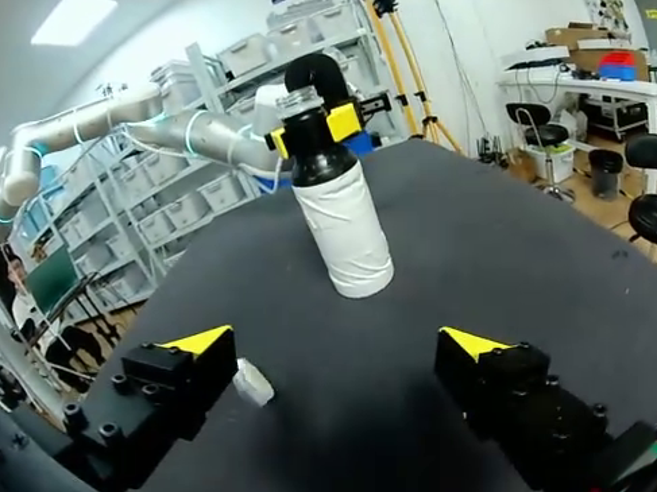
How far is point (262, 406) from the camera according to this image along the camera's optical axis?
199 millimetres

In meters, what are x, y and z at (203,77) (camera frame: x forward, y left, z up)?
(1.574, 0.880, 1.153)

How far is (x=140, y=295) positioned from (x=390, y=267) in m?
2.930

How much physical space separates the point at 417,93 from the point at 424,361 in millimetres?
1944

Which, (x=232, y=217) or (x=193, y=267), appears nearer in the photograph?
(x=193, y=267)

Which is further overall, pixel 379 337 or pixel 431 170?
pixel 431 170

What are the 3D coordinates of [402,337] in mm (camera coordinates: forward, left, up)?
(212, -58, -73)

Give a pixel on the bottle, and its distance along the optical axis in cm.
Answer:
[341, 227], 23.2 cm

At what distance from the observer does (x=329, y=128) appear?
20.9cm

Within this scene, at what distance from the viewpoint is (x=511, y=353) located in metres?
0.070

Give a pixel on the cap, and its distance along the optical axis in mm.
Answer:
(252, 383), 184 mm

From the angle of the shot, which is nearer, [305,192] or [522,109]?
[305,192]

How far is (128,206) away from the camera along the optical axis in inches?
78.07

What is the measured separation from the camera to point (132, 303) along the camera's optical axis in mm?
2474

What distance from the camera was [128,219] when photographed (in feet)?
6.946

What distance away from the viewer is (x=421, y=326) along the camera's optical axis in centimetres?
21.3

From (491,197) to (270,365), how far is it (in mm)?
335

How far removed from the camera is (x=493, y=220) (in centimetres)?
29.0

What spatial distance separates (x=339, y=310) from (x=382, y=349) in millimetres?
72
